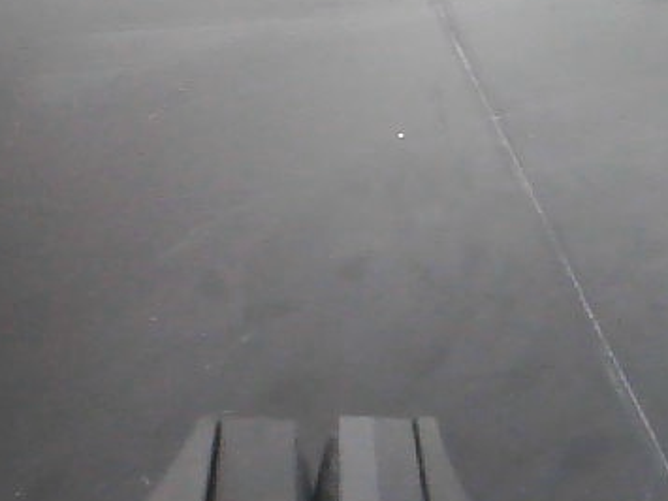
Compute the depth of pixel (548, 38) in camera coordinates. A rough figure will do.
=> That's 57cm.
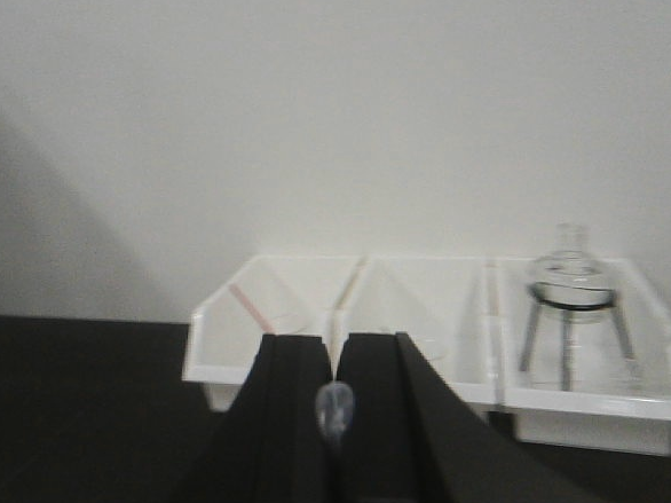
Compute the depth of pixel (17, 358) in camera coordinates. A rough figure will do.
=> That's 79cm.
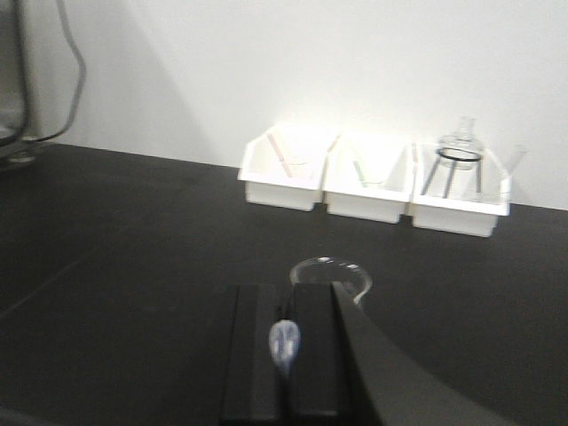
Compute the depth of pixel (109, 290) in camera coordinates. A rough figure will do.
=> That's 56cm.
